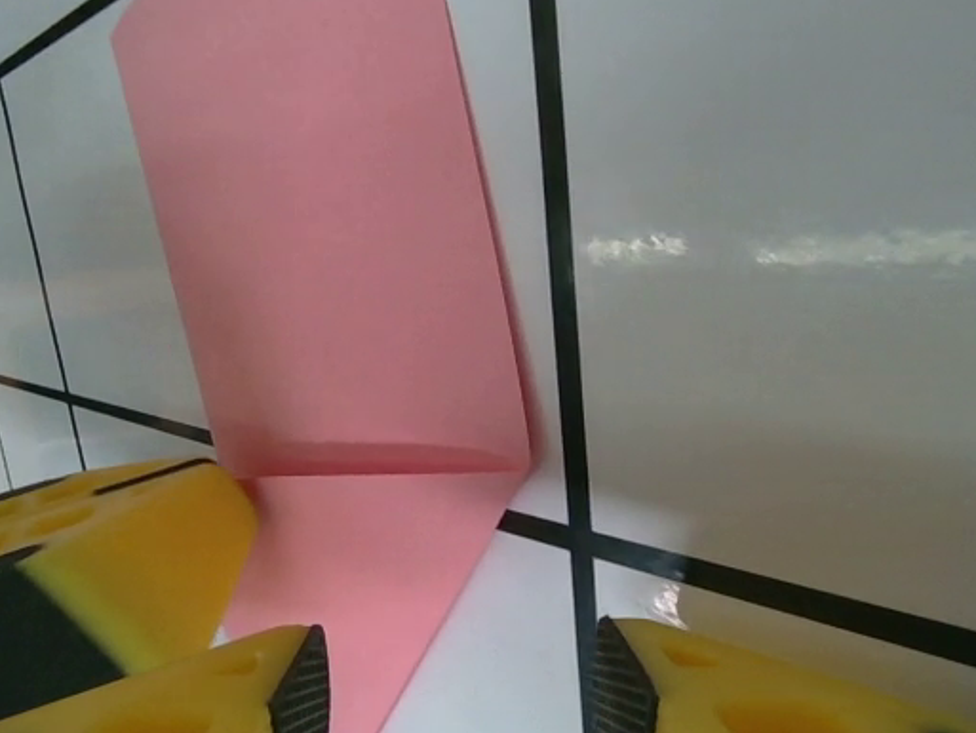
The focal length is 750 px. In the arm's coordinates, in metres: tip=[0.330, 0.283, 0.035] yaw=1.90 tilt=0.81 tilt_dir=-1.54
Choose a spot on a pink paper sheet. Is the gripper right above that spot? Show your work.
Pink paper sheet: pixel (286, 56)
Spot straight below the gripper: (571, 591)
Gap right in the picture: about -0.057 m
Gap up in the picture: about 0.079 m
Picture right, in the arm's axes = (cos(yaw), sin(yaw)) = (cos(1.90), sin(1.90)) = (-0.323, 0.946)
Picture up, in the arm's axes = (-sin(yaw), cos(yaw)) = (-0.946, -0.323)
Move = gap right * picture right + gap up * picture up = -0.057 * (-0.323, 0.946) + 0.079 * (-0.946, -0.323) = (-0.056, -0.079) m
Target = tip + move = (0.330, 0.283) + (-0.056, -0.079) = (0.274, 0.204) m
Length of the move = sqrt((-0.056)^2 + (-0.079)^2) = 0.097 m
Lined up (within 0.02 m)? 0.097 >= 0.02, so no
